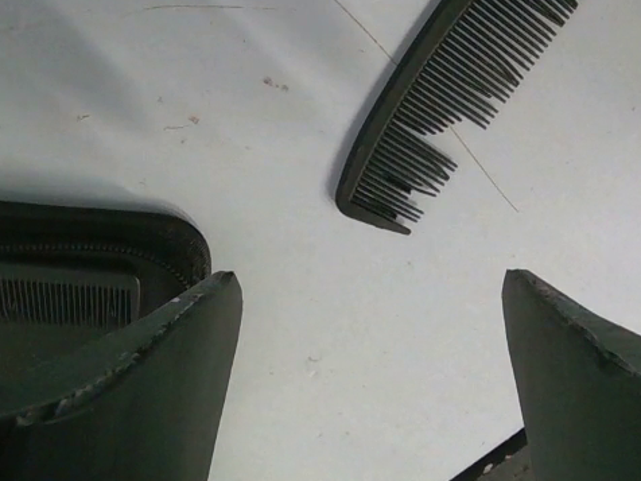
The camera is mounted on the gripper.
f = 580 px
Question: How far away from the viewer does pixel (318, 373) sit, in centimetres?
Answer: 23.0cm

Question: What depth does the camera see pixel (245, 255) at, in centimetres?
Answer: 20.0cm

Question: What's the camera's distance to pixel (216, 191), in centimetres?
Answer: 18.8cm

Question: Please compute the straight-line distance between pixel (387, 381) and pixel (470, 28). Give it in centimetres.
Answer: 13.9cm

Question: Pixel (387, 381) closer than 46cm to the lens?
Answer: yes

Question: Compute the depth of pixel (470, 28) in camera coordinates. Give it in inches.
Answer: 6.5in

